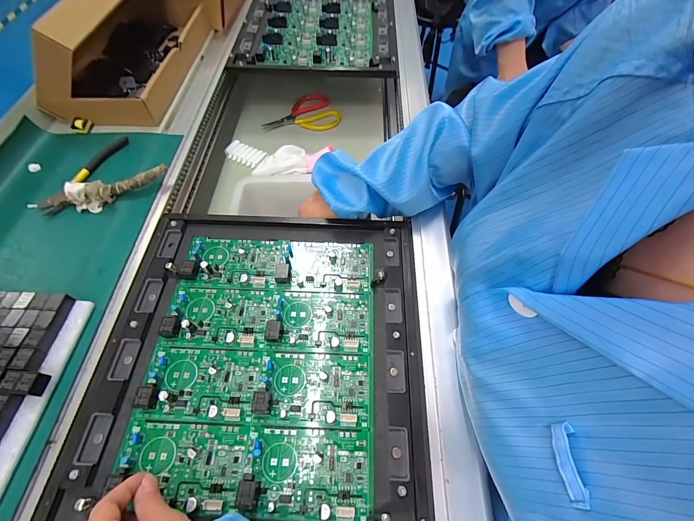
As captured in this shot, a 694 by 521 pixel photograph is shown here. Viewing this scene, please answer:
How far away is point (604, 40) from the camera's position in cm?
20.6

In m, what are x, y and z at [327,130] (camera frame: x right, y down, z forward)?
(-0.039, -0.264, 0.662)

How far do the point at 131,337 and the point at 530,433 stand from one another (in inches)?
14.37

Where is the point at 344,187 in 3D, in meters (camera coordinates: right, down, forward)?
(-0.003, -0.094, 0.414)

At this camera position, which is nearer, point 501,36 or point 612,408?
point 612,408

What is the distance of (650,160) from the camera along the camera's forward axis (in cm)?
15.4

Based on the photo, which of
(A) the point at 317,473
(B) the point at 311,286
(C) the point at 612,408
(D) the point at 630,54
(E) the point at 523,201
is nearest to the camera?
(C) the point at 612,408

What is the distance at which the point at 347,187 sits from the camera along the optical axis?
411 millimetres

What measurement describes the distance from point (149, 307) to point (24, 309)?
4.31 inches

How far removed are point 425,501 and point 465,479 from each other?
0.038 metres

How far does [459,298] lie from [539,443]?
11.6 centimetres

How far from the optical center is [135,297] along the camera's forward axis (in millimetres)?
365

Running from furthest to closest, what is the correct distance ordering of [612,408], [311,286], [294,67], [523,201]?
[294,67]
[311,286]
[523,201]
[612,408]

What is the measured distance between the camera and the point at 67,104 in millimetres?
475

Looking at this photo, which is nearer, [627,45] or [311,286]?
[627,45]

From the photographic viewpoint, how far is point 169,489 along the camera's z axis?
0.919 ft

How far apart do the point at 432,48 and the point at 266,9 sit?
2.668 ft

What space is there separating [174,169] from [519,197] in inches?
17.52

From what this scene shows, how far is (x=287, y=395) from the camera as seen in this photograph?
32.1 cm

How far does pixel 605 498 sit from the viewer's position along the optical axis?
0.155 m

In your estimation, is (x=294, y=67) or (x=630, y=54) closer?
(x=630, y=54)

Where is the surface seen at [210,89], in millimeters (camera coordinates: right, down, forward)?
(-233, -292, 555)

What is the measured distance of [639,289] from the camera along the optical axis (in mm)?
167
